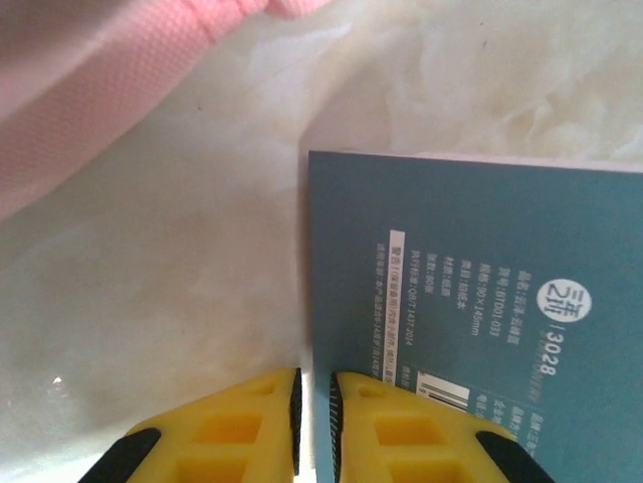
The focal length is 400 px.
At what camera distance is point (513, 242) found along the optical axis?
2.42 inches

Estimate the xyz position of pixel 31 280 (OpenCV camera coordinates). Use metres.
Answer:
(-0.052, 0.006, 0.072)

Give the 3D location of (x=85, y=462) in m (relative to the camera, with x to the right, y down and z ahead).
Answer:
(-0.051, 0.048, 0.087)

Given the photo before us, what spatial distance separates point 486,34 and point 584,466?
0.290 ft

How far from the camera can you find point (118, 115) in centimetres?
6.7

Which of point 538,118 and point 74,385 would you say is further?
point 538,118

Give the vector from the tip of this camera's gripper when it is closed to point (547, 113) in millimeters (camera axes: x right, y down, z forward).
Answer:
(60, -69, 9)

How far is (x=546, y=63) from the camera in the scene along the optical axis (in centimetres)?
9.8

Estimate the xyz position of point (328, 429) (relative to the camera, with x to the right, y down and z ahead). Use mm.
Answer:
(3, 46, 99)

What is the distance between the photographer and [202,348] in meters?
0.088

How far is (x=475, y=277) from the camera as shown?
2.63 inches

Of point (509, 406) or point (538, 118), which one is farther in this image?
point (538, 118)

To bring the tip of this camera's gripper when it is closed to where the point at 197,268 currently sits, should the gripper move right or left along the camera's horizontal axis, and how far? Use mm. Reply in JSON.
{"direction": "left", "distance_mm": 25}

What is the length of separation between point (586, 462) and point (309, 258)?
2.46 inches

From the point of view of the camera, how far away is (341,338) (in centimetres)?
8.9

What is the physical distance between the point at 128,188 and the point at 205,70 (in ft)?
0.084

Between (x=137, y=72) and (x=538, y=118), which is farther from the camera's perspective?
(x=538, y=118)

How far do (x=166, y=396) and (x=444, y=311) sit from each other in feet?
0.209

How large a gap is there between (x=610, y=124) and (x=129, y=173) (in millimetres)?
128

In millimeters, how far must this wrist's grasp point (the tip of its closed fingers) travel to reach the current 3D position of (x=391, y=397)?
23

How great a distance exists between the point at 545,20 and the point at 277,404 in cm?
10.6

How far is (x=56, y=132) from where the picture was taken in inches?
2.53

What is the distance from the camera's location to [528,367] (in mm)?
66

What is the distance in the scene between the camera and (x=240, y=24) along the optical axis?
7.0 cm
